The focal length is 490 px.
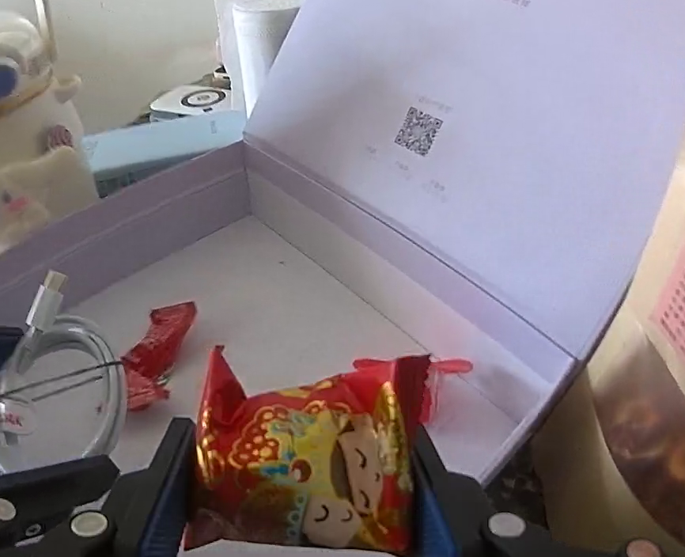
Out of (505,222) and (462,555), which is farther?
(505,222)

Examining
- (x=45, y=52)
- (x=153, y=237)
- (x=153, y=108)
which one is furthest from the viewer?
(x=153, y=108)

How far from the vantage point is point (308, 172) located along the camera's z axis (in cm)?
24.4

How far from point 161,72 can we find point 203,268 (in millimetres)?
379

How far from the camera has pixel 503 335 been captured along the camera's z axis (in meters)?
0.19

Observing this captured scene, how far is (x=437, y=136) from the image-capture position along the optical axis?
20.0 cm

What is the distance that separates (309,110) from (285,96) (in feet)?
0.07

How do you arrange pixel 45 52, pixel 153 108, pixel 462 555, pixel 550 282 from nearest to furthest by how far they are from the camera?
pixel 462 555 → pixel 550 282 → pixel 45 52 → pixel 153 108

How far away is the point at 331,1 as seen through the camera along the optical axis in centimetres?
23.3

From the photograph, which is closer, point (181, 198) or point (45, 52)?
point (45, 52)

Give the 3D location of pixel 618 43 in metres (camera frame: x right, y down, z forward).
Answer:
(0.109, -0.091, 0.152)

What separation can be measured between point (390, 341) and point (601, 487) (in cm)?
12.2

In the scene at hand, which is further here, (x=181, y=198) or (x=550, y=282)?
(x=181, y=198)

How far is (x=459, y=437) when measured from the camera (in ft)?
0.65

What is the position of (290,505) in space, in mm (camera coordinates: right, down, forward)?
(-9, 43, 85)

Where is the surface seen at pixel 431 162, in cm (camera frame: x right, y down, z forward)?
(3.8, -4.9, 20.2)

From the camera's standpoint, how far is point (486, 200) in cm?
18.8

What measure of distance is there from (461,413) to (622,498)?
8.5 centimetres

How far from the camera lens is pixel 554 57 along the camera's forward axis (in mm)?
168

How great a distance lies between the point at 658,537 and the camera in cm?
12.1

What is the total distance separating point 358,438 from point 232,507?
0.03m

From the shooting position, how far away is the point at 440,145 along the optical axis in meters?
0.20

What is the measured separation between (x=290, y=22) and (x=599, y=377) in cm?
24.6
